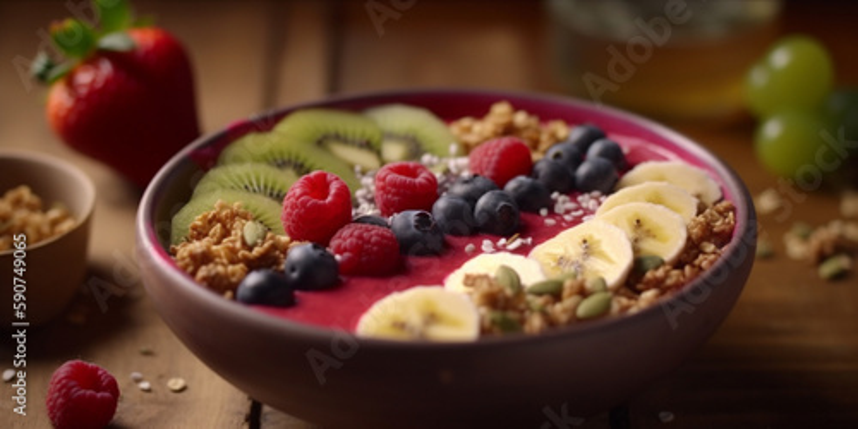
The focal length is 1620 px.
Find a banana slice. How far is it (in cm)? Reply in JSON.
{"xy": [422, 316], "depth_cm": 38.2}
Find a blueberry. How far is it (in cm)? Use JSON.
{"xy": [265, 289], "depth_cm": 39.2}
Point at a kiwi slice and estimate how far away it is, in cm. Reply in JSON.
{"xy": [287, 157], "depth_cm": 47.0}
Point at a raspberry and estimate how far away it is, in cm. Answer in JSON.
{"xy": [316, 208], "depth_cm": 41.6}
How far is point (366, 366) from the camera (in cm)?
36.6
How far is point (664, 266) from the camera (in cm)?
40.7
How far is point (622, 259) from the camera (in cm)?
40.7
